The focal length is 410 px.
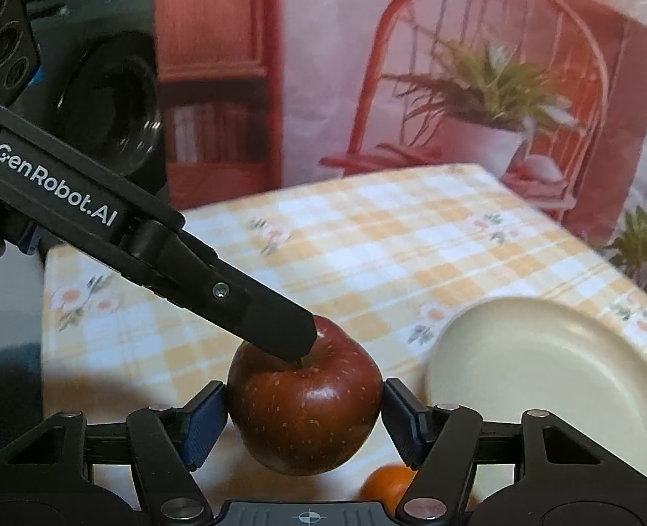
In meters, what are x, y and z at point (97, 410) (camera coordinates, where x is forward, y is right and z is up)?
(0.214, -0.139, -0.089)

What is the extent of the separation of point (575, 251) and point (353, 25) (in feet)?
1.41

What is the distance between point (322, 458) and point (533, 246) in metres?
0.38

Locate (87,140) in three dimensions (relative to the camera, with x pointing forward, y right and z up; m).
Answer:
(0.953, -0.633, 0.344)

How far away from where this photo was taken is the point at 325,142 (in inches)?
25.41

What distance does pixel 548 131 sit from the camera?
1.912 feet

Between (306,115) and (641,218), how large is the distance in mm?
667

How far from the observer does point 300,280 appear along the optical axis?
33.3 cm

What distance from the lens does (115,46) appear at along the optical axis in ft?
2.65

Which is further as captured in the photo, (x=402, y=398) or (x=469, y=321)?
(x=469, y=321)

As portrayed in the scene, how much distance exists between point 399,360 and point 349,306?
0.204 feet

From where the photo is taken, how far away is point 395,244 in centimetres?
38.8

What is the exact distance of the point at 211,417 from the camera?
0.369 feet

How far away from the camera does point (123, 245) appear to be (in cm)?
8.7

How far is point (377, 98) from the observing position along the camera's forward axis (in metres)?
0.60

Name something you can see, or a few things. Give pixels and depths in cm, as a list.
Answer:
- little orange [387, 480]: 16.8 cm
- checked table [379, 248]: 37.9 cm

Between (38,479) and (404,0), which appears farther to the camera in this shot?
(404,0)

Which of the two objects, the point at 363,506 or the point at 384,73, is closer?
the point at 363,506
